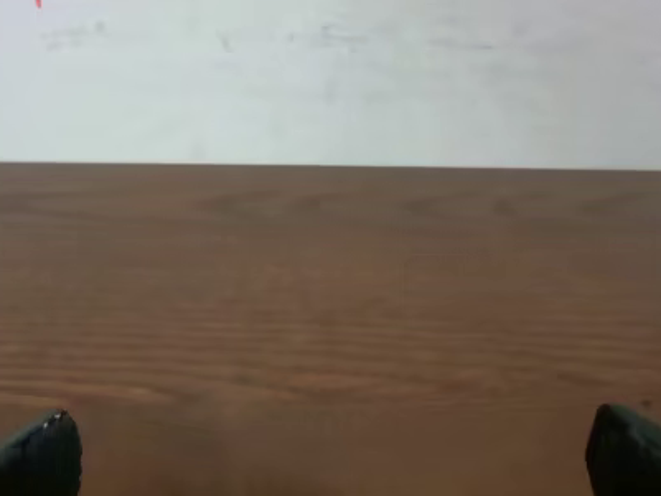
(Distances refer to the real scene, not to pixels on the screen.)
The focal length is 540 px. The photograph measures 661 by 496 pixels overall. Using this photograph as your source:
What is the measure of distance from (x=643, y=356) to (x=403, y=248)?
0.202m

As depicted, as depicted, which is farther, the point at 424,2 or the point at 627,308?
the point at 424,2

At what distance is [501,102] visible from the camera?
0.613 metres

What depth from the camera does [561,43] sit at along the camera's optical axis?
58.6cm

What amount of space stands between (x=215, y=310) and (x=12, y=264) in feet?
0.567

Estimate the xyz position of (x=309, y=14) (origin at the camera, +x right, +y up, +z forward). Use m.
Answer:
(-0.022, 0.237, 0.539)

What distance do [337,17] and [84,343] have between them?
15.52 inches

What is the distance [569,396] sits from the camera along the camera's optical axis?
0.340m

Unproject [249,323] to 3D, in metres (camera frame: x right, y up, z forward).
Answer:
(-0.057, -0.053, 0.376)

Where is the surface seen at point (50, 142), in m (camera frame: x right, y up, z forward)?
(-0.303, 0.114, 0.572)

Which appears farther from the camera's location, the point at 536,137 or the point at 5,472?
the point at 536,137

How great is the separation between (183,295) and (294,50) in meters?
0.296

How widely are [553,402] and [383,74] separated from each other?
384mm

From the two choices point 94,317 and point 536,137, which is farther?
point 536,137

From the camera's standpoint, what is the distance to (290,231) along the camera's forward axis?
0.489 metres

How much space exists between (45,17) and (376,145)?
0.363 m

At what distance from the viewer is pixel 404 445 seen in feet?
0.978

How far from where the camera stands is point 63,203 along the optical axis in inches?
19.90

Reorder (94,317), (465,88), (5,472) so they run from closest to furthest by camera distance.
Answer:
(5,472)
(94,317)
(465,88)

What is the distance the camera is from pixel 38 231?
46.2cm

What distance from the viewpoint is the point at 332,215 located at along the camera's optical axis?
1.716 ft

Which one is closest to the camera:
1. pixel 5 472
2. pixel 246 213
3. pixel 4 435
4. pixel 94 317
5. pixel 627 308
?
pixel 5 472

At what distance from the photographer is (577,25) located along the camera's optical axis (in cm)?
57.8
